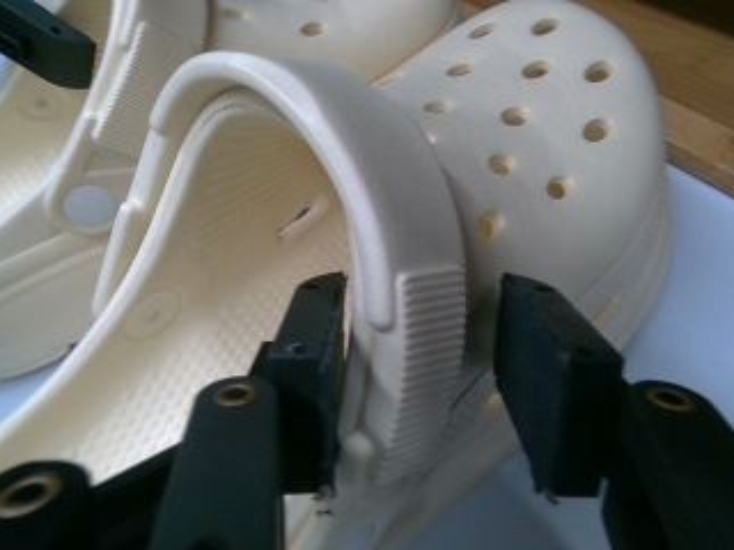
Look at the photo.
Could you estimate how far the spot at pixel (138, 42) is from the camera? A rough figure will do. 14cm.
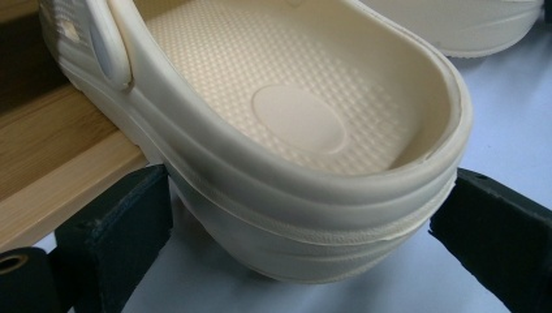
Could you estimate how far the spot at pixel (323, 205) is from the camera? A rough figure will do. 6cm.
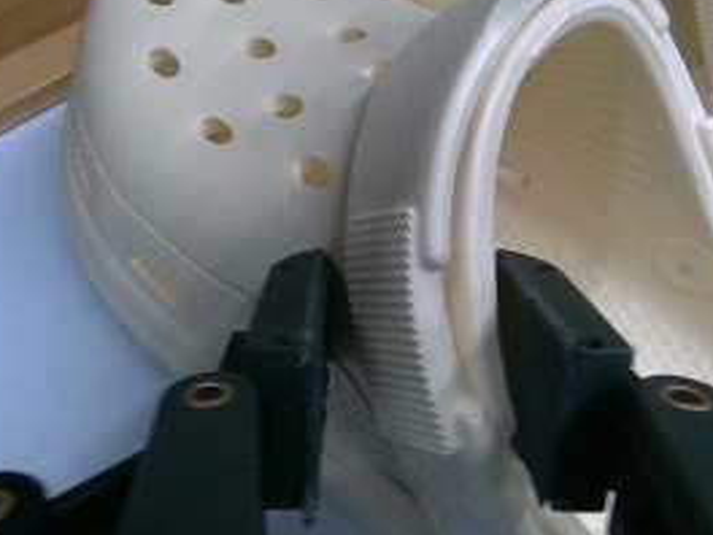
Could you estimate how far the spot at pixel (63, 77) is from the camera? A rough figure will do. 20cm.
